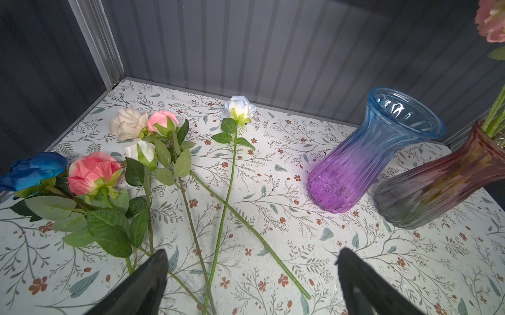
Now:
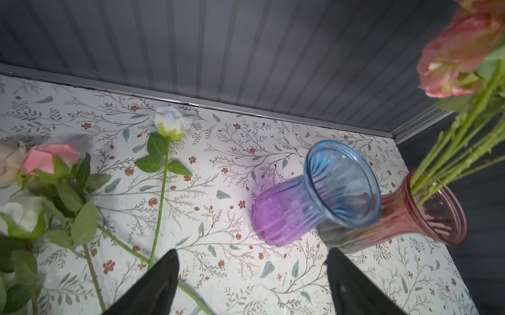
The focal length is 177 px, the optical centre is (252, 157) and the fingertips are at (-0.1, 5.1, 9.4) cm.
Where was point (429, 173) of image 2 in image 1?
[498, 120]
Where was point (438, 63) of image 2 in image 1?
[497, 9]
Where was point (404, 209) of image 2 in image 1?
[483, 153]
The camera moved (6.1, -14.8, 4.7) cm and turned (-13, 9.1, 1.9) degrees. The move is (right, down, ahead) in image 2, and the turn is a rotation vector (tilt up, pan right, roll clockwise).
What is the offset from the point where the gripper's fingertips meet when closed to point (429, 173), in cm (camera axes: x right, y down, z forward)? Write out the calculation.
Match in image 1: (498, 120)
Lens distortion: small
With the camera's turn undone = (498, 120) rotated by (13, -9.1, -1.9) degrees = (442, 79)
Shift in y = 79 - 173 = -94 px
Pixels from centre = 79 - 157 = -78 px
Depth = (focal length × move down - pixels from centre × move ahead) / shift = (177 × (-14.8) - (-78) × 4.7) / (-94) = (-2619.6 - (-366.6)) / (-94) = -2253 / (-94) = 24.0 cm
Right of the camera = (x - centre x) × depth / focal length = (429 - 252) × 24.0 / 177 = 24.0 cm
Down from the camera = (y - centre y) × depth / focal length = (173 - 157) × 24.0 / 177 = 2.2 cm
Offset = (right, down, depth) - fingertips = (24.0, 2.2, 24.0) - (-0.1, 5.1, 9.4) = (24.1, -2.9, 14.6) cm
Between the fingers? no
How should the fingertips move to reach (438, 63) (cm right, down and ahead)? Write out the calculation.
Match in image 1: (497, 9)
Lens distortion: small, but non-square pixels can throw off triangulation
Estimated depth ≈ 17.8 cm
Right of the camera ≈ 18.7 cm
Down from the camera ≈ -8.9 cm
Offset = (right, down, depth) - fingertips = (18.7, -8.9, 17.8) - (-0.1, 5.1, 9.4) = (18.8, -14.0, 8.4) cm
Between the fingers? no
